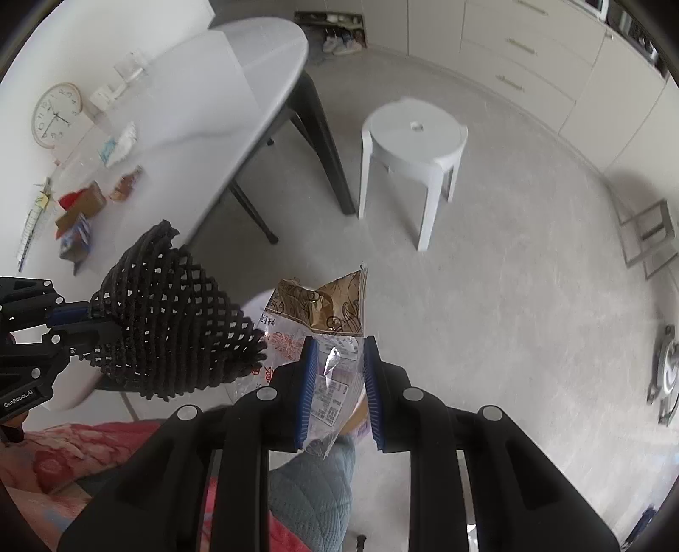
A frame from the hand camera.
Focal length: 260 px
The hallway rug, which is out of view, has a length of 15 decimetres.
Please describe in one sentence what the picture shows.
A black gripper with blue-edged fingertips holds a clear and brown plastic package above a grey floor, with a white table, a white stool, white cabinets and a black mesh-like object also in view.
How far is the table at (191, 106) from where the picture was taken? Reply in plain English.
The camera sees the table at (191, 106) at a depth of 300 mm.
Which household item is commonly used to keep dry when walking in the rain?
An umbrella
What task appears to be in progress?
Handling a plastic package
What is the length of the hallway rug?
The hallway rug is 15 decimetres long.
Compute the norm of the vector from point (315, 162) to point (320, 218). Reply in plain English.
The actual distance between point (315, 162) and point (320, 218) is close to 320 mm.
